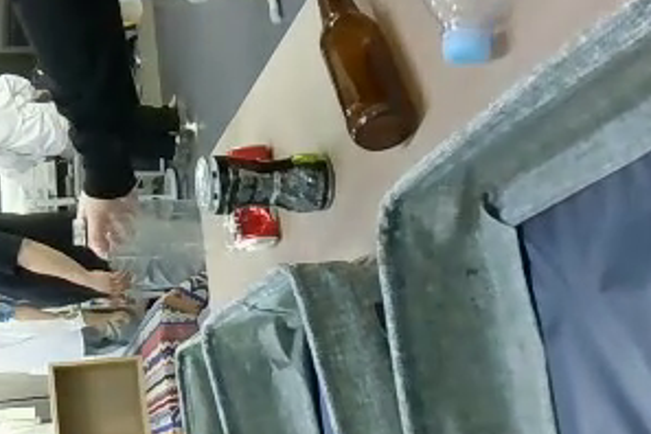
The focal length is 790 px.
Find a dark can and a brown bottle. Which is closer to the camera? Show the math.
Dark can: at (294, 183), depth ≈ 76.6 cm
Brown bottle: at (369, 84), depth ≈ 60.1 cm
Comparison: 60.1 < 76.6
Closer: brown bottle
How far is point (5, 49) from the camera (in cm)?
530.5
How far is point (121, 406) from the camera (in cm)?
284.2
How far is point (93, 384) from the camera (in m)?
2.841
